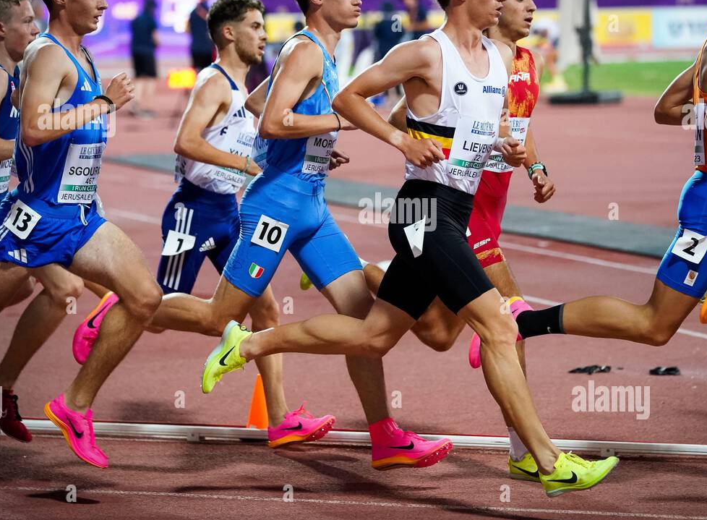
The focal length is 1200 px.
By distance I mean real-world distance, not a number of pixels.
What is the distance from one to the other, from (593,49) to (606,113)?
36.2 ft

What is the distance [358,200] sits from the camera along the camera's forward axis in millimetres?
15477

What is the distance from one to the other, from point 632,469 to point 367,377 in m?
1.38

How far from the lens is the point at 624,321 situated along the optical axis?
221 inches

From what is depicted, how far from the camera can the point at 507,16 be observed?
21.8 feet

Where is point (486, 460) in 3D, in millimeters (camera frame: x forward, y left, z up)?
(6128, -681, -1027)

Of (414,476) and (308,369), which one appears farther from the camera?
(308,369)

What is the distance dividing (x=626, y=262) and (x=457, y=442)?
553 centimetres

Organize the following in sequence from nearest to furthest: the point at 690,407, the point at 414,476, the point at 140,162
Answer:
the point at 414,476 → the point at 690,407 → the point at 140,162

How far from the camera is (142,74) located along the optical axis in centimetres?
2751

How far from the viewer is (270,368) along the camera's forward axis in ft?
21.5

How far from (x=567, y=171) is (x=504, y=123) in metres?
12.7

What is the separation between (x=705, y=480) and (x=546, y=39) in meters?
28.6

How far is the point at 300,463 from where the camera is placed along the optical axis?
6183 mm

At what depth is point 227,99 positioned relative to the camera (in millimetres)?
6935

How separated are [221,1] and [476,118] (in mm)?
2356

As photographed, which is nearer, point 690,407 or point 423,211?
point 423,211

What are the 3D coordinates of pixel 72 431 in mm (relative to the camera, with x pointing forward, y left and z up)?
(5683, 1319, -805)

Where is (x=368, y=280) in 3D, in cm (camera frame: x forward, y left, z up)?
(604, -8, -10)

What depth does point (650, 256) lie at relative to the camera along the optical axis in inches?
452

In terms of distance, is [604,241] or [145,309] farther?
[604,241]

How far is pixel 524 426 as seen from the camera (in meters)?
5.10

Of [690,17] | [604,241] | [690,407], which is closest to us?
[690,407]
